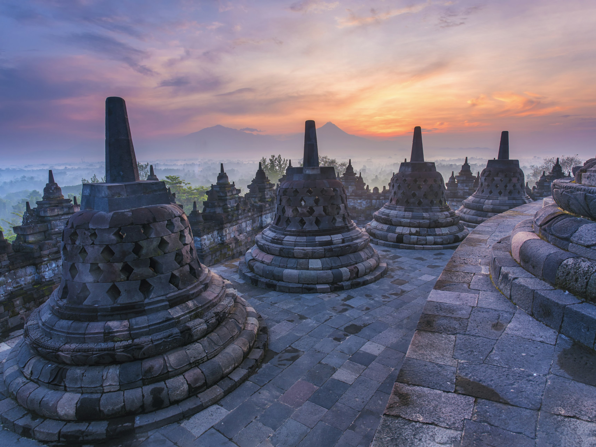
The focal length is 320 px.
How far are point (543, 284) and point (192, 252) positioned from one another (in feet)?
14.8

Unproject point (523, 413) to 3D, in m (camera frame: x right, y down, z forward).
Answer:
(1.51, 1.28, 2.13)

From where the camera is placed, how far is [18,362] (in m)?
4.32

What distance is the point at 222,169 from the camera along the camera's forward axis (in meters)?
14.0

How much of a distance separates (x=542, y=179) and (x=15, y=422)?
25032 mm

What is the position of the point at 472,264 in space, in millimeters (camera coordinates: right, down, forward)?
(2587, 612, 4721)

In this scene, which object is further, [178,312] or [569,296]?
[178,312]

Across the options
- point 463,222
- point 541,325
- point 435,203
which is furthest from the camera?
point 463,222

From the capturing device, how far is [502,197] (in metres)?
14.1

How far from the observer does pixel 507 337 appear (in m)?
2.85

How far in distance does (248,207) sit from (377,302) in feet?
26.6

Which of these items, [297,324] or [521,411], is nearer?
[521,411]

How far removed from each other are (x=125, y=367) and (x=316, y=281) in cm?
437

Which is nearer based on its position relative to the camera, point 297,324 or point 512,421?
point 512,421

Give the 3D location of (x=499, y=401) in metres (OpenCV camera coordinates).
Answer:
(1.42, 1.26, 2.25)

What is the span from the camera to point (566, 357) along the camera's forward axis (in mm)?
2533

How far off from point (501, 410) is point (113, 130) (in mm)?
5395

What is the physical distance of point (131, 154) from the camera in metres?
4.81

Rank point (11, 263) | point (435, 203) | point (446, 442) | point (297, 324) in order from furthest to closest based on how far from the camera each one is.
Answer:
point (435, 203), point (11, 263), point (297, 324), point (446, 442)

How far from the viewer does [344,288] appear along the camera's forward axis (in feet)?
24.6

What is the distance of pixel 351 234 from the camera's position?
848 centimetres

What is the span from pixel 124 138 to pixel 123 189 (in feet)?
2.81

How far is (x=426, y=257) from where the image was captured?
1014 centimetres
